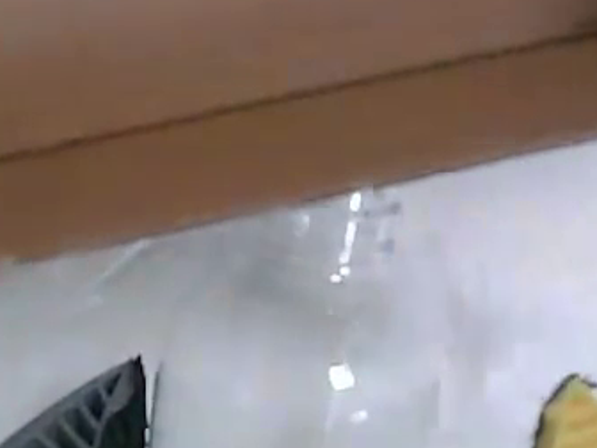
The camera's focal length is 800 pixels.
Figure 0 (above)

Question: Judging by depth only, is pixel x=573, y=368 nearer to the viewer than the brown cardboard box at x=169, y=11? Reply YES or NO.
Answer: NO

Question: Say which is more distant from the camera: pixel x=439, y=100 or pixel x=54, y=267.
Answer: Pixel x=54, y=267

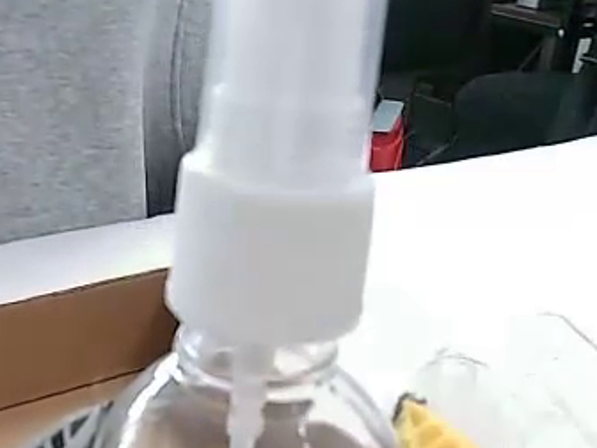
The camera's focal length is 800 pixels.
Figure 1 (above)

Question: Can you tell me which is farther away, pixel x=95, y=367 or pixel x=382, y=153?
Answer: Pixel x=382, y=153

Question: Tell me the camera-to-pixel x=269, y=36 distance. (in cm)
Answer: 8.0 centimeters

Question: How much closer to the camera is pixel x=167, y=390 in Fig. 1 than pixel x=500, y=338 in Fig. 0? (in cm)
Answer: 4.6 centimeters

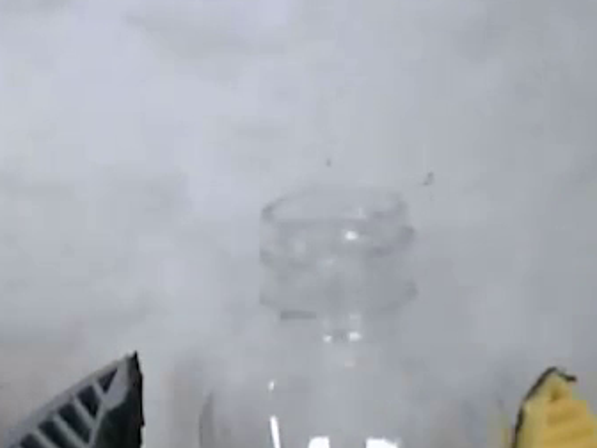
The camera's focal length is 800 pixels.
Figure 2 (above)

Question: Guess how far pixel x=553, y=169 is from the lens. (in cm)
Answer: 14.3 centimeters

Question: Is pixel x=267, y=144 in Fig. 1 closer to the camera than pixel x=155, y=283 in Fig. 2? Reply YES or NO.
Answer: YES

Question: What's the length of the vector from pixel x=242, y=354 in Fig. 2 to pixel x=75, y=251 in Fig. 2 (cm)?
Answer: 3.7 centimeters

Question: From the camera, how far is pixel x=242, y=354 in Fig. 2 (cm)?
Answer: 15.1 centimeters

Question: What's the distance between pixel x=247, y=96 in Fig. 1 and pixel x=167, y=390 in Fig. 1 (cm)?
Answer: 4.1 centimeters

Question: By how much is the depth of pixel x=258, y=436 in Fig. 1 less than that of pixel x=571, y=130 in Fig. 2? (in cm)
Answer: 4.7 centimeters

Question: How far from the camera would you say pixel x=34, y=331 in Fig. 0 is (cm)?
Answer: 13.3 centimeters

